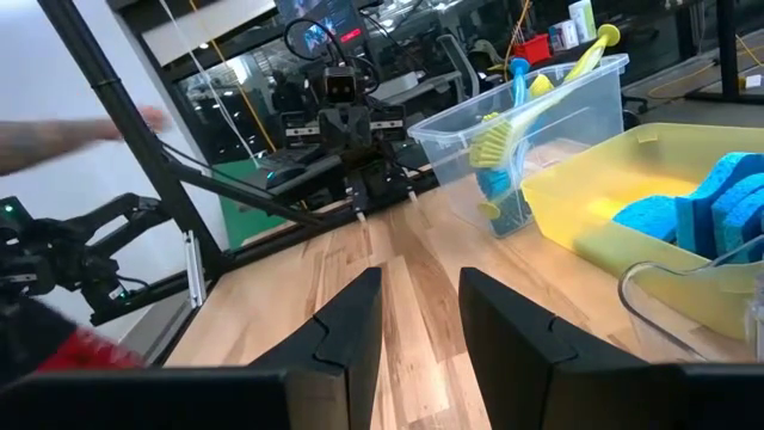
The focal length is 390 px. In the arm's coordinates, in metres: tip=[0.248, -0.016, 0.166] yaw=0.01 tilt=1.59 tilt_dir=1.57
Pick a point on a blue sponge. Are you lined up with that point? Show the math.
Blue sponge: pixel (738, 165)
Going straight down, the gripper lands: below the image
Offset right in the image ≈ 0.227 m
Offset up in the image ≈ 0.186 m
Image right, in the arm's axes = (cos(yaw), sin(yaw)) = (cos(0.01), sin(0.01)) = (1.000, 0.010)
Image up, in the arm's axes = (-sin(yaw), cos(yaw)) = (-0.010, 1.000)
Move = offset right * image right + offset up * image up = 0.227 * (1.000, 0.010) + 0.186 * (-0.010, 1.000) = (0.225, 0.188) m
New position = tip + move = (0.248, -0.016) + (0.225, 0.188) = (0.473, 0.172) m
Distance to move = sqrt(0.225^2 + 0.188^2) = 0.293 m
Lined up (within 0.02 m)? 0.293 >= 0.02, so no
